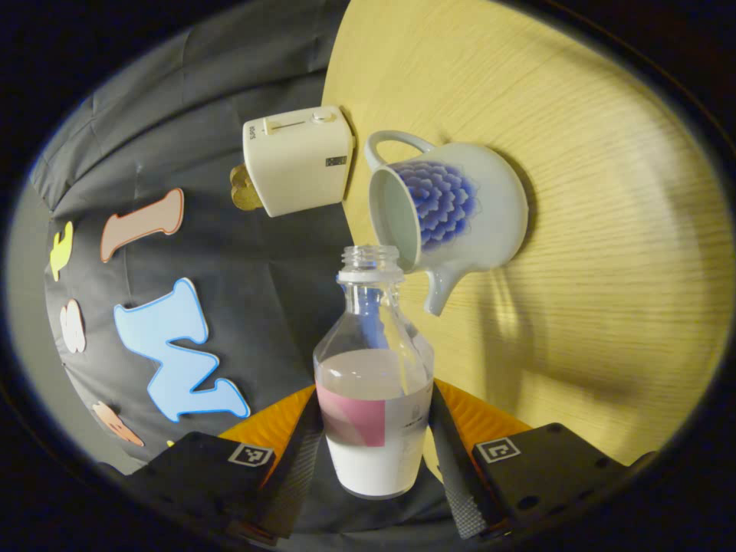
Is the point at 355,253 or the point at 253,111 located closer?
the point at 355,253

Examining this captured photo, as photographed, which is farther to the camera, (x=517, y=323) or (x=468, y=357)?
(x=468, y=357)

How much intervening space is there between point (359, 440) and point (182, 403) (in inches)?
23.94

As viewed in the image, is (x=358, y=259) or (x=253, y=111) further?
(x=253, y=111)

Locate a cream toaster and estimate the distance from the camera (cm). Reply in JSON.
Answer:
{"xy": [294, 157], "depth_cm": 27.7}

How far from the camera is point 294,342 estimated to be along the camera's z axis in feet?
1.549

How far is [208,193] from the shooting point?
0.458 m

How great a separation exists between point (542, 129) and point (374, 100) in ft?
0.705

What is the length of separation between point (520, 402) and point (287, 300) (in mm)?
443

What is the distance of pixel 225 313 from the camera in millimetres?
442

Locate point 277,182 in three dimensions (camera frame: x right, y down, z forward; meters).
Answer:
(-0.133, -0.156, 0.317)

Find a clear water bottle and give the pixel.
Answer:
(373, 399)

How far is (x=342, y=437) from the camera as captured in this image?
3.71 inches

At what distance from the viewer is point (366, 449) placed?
90 mm

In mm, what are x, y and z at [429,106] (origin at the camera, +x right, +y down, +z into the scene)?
(48, -151, 144)

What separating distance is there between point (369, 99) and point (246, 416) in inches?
27.74

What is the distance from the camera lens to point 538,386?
0.405 ft

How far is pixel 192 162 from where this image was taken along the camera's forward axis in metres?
0.448

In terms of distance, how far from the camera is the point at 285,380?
0.459 metres

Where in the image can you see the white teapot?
[459, 211]
